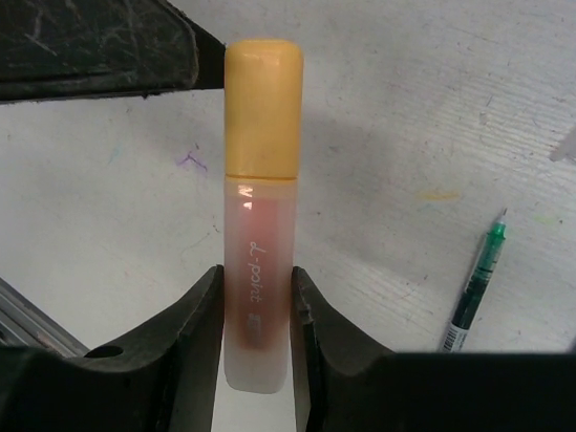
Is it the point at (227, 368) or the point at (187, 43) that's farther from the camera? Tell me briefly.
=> It would be the point at (227, 368).
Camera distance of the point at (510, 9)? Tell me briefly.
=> Depth: 203 mm.
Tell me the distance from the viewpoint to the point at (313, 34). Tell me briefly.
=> About 242 mm.
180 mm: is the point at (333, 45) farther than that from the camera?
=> yep
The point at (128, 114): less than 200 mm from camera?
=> nope
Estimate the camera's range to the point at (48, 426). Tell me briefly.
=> The point at (48, 426) sits about 36 mm away.
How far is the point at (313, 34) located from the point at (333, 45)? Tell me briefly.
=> That's roughly 15 mm.
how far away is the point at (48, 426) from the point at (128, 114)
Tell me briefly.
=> Best guess: 298 mm.
